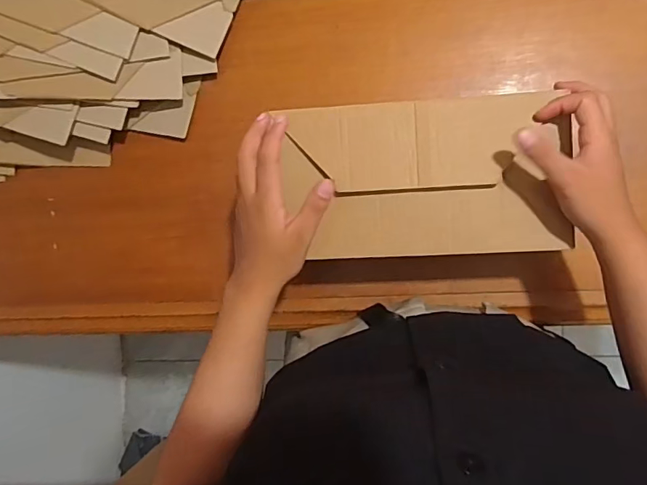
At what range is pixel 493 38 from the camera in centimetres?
52.1

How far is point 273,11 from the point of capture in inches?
21.74

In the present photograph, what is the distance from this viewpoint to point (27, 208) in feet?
2.011

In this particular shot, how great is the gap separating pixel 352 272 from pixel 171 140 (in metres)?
0.266

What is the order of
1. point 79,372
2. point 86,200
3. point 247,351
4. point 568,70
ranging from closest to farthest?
point 247,351 → point 568,70 → point 86,200 → point 79,372

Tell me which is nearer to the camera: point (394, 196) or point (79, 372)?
point (394, 196)

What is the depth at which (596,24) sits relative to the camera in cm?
51.3

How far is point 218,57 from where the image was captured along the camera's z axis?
55.6 cm

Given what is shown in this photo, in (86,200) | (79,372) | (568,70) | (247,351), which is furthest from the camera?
(79,372)

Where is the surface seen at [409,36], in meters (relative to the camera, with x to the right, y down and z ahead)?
(0.097, -0.232, 0.541)

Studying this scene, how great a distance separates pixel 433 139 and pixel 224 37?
28.8cm

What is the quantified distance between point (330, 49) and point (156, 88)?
204 millimetres

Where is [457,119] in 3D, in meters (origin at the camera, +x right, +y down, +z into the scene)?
(0.119, -0.109, 0.422)

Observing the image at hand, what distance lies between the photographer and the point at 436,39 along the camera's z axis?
0.535 metres

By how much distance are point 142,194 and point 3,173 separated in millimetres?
181

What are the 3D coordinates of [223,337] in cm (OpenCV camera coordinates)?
(-8.4, 8.0, 40.8)

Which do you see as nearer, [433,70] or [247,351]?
[247,351]

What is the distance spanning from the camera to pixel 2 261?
2.095 ft

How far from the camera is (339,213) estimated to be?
1.446 feet

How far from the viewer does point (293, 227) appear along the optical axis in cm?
39.8

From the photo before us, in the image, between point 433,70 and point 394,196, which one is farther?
point 433,70

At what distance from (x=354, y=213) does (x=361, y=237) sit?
0.024m

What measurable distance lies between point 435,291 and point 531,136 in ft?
0.708
